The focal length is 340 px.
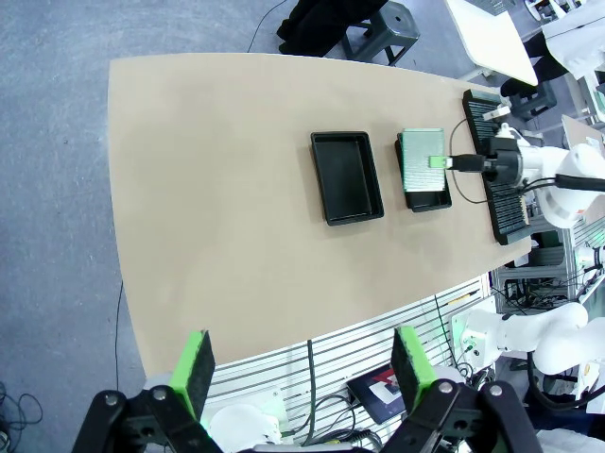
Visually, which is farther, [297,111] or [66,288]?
[66,288]

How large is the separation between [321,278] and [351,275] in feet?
0.223

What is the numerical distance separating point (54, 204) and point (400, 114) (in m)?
1.333

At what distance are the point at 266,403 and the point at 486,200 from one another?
806 millimetres

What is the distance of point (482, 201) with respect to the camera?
0.904 metres

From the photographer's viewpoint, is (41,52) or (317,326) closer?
(317,326)

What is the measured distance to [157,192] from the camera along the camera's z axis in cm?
54.6

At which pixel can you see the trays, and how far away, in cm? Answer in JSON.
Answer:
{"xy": [347, 177], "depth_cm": 71.0}

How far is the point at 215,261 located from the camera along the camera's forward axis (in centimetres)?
58.0

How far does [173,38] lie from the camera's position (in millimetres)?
1406

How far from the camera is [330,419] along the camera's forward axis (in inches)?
31.03

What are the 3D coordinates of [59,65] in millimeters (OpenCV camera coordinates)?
(-1135, -774, 1160)

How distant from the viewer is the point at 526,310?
7.020 feet

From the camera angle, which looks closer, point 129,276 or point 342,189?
point 129,276

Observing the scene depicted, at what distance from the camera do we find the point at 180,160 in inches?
22.35

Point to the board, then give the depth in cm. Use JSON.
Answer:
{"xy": [420, 152], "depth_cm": 60.1}

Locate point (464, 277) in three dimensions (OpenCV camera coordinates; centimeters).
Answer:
(43.5, 12.5, 84.2)

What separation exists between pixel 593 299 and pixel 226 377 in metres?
2.171

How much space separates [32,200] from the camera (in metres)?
1.104
